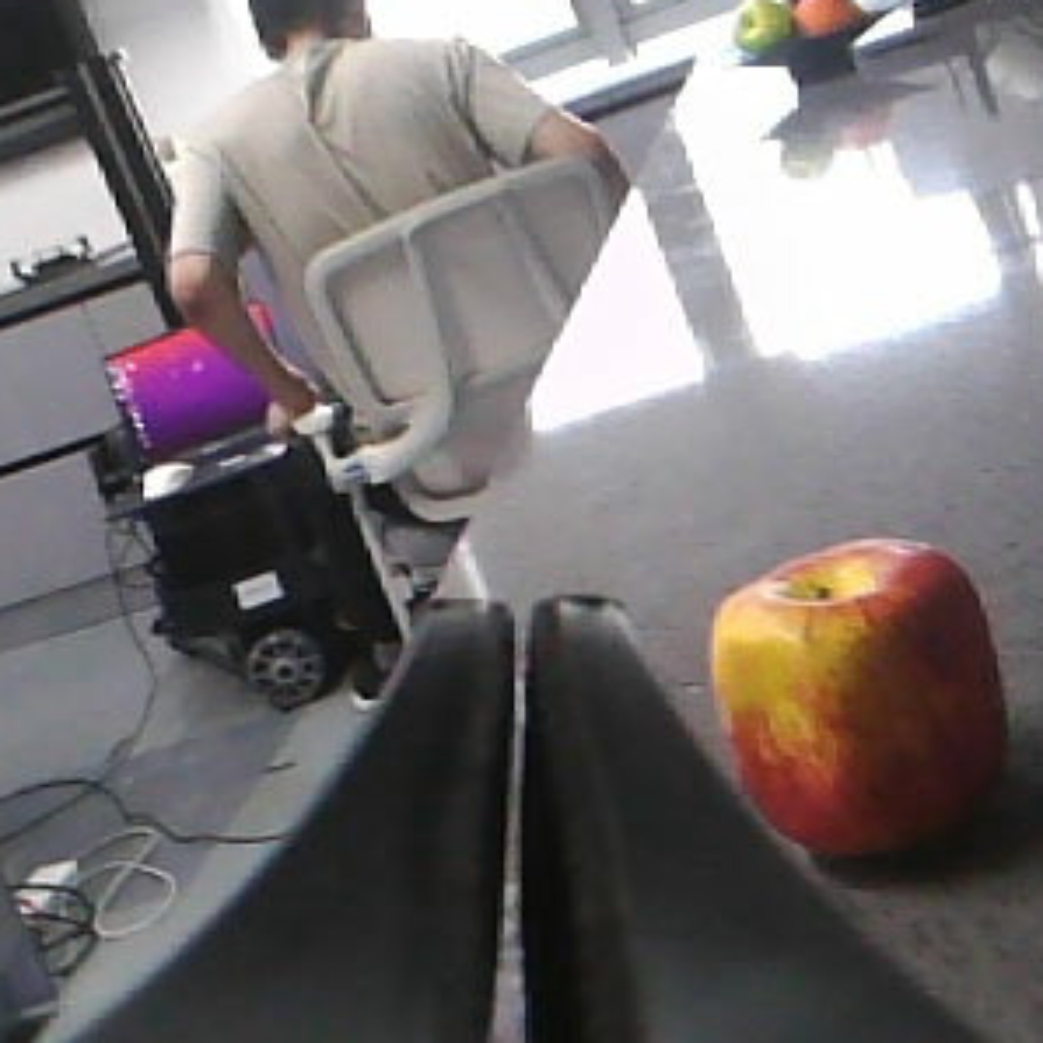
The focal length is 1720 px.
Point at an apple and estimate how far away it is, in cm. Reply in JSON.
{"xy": [855, 670], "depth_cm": 39.5}
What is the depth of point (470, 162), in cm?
242.5
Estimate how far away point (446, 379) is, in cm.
236.1
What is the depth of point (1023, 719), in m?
0.46
